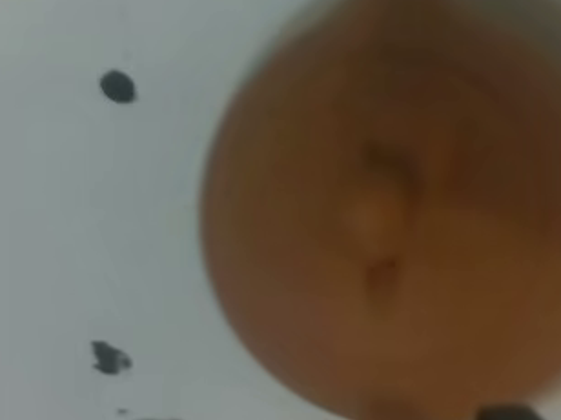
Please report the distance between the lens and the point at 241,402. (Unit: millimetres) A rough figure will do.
Approximately 287 millimetres.
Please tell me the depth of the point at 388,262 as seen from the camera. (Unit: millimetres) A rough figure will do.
The depth is 214 millimetres.
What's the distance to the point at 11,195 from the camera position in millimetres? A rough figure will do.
That's 303 millimetres.
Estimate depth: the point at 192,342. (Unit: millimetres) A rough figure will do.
Approximately 290 millimetres.
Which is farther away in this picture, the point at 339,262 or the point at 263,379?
The point at 263,379 lies farther out.
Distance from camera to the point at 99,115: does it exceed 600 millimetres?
no
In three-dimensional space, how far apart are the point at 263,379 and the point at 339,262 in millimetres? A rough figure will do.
It's about 78 millimetres.
